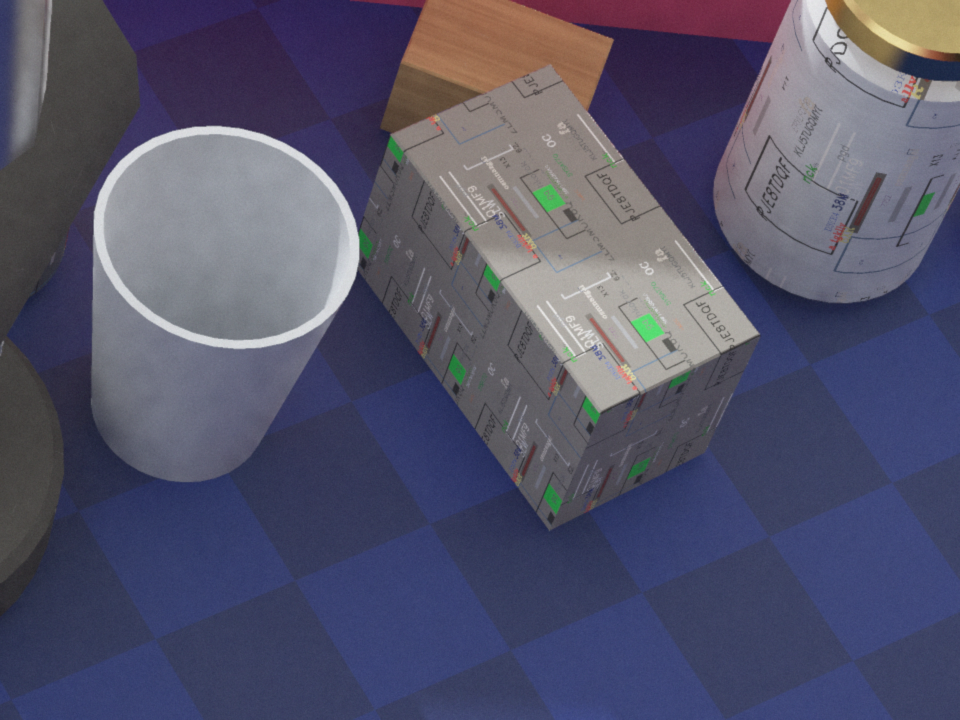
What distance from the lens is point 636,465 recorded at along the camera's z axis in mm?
1432

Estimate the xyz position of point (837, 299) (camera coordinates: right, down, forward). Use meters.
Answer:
(0.127, -0.021, 1.502)

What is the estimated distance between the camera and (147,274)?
140.9 centimetres

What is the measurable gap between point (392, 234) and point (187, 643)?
0.162 metres

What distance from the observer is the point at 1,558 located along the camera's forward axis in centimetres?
134.2

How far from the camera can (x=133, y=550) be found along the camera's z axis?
54.92 inches

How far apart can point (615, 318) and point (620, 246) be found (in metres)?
0.029

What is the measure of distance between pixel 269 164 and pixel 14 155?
19.3 centimetres

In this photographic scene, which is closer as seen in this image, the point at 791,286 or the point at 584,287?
the point at 584,287

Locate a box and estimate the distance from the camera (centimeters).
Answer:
(551,295), 139.2 centimeters

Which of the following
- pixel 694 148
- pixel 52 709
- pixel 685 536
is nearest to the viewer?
pixel 52 709

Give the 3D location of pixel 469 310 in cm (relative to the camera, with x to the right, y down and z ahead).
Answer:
(-0.4, -1.7, 141.8)

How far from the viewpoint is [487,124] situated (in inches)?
56.10

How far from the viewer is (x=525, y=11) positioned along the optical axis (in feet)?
4.924

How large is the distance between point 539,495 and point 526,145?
0.387ft

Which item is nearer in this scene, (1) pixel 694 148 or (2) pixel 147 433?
(2) pixel 147 433

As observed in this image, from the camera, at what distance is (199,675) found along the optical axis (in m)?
1.375

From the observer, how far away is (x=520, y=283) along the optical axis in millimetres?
1392
